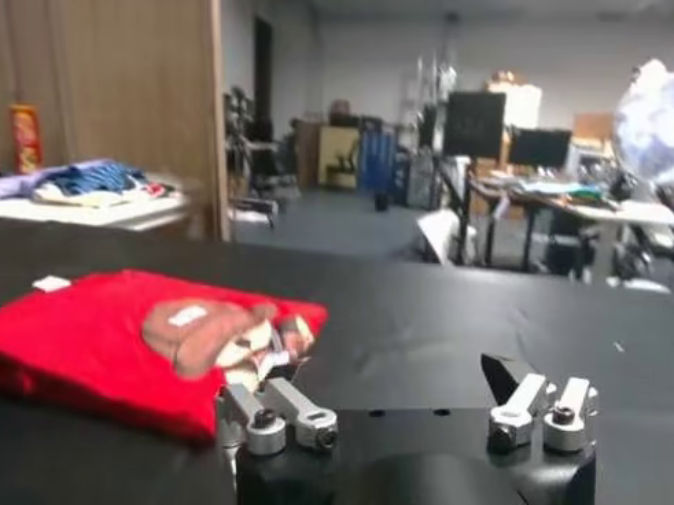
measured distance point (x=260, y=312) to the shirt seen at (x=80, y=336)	0.14 m
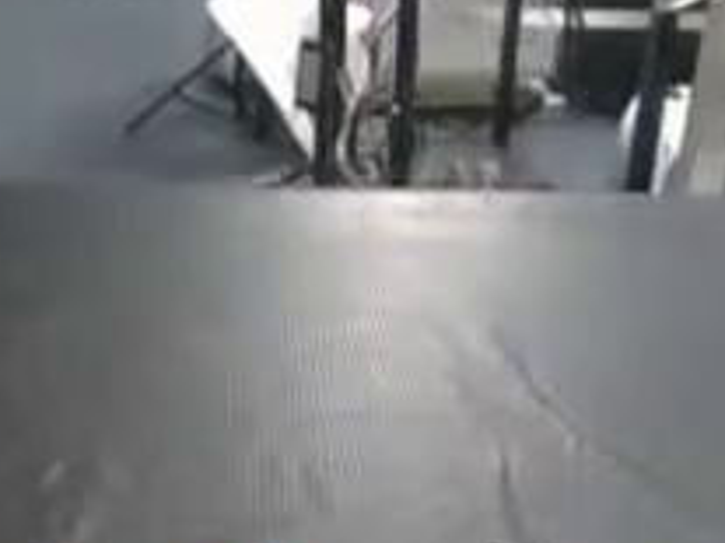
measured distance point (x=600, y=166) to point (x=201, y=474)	2.91 m
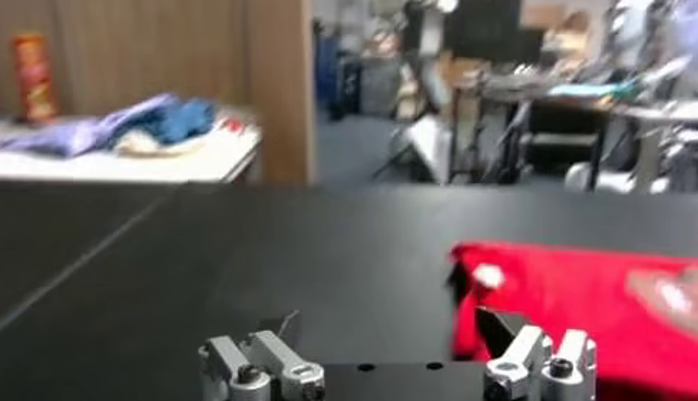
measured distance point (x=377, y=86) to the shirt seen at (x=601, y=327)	5.97 m
